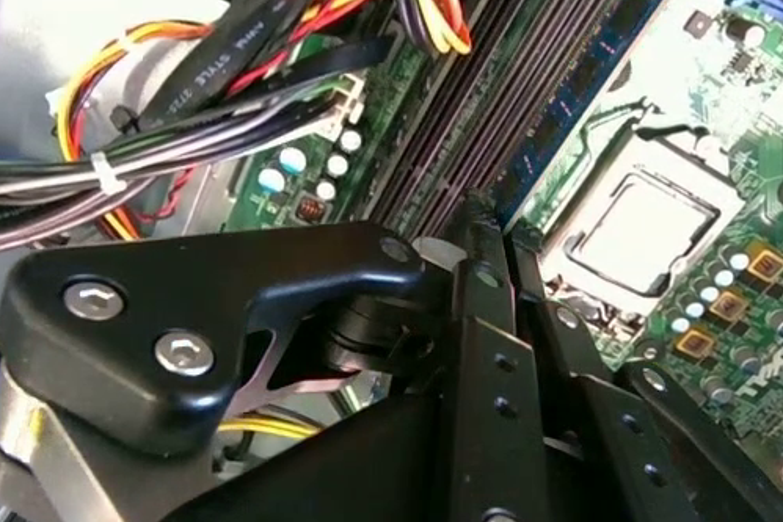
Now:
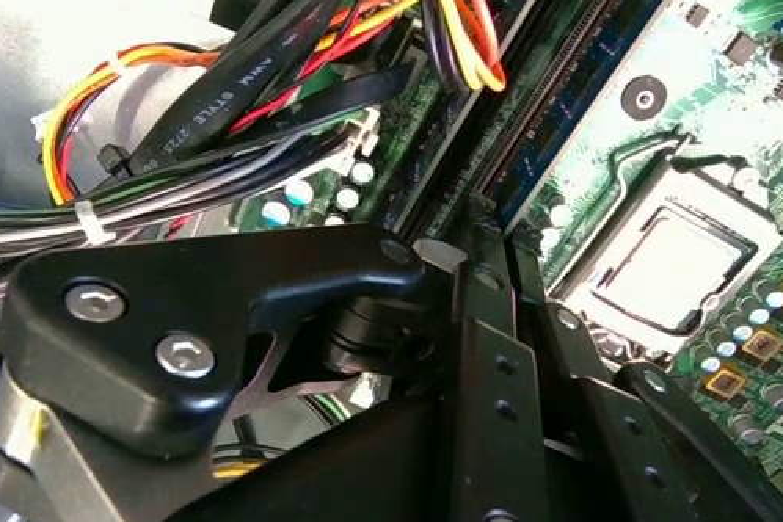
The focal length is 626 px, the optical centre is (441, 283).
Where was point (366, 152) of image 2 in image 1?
[353, 120]
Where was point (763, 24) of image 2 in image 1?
[717, 0]
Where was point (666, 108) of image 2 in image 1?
[631, 81]
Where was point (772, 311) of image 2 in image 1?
[738, 274]
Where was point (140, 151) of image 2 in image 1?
[147, 111]
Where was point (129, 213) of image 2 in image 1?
[139, 164]
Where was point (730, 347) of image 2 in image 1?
[698, 308]
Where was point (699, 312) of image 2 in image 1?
[667, 275]
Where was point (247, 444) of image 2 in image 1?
hidden
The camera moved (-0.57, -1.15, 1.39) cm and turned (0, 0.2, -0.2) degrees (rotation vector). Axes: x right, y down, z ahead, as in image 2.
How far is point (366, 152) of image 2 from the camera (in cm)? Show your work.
In image 1: (353, 120)
Lens distortion: small
Corrected for the turn = (353, 120) rotated by (0, -0.2, 0.2) degrees = (351, 120)
Parallax in y = 120 - 152 = -32 px
Pixels from centre = 120 - 283 = -163 px
Depth = (focal length * move down - pixels from centre * move ahead) / parallax = (626 * (-1.15) - (-163) * 1.39) / (-32) = (-719.9 - (-226.57)) / (-32) = -493.33 / (-32) = 15.4 cm
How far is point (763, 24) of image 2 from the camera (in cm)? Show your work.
In image 1: (717, 0)
Lens distortion: small
Corrected for the turn = (717, 0) rotated by (0, -0.2, 0.2) degrees = (715, 1)
Parallax in x = 715 - 763 = -48 px
Pixels from centre = 715 - 441 = 274 px
Depth = (focal length * move right - pixels from centre * move ahead) / parallax = (626 * (-0.57) - 274 * 1.39) / (-48) = (-356.82 - 380.86) / (-48) = -737.68 / (-48) = 15.4 cm
